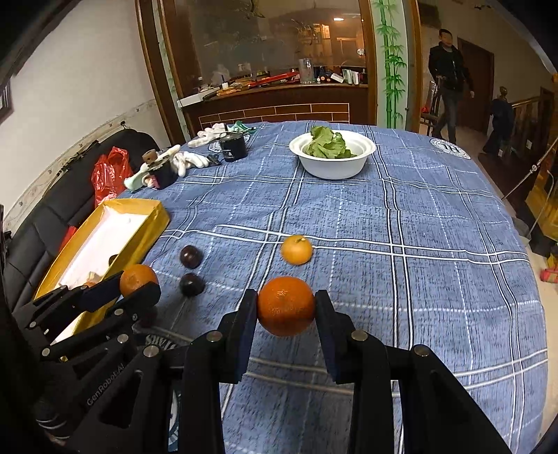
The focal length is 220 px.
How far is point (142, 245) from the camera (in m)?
0.267
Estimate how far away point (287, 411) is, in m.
0.130
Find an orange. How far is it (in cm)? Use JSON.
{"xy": [285, 300], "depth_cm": 10.9}
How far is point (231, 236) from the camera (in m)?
0.272
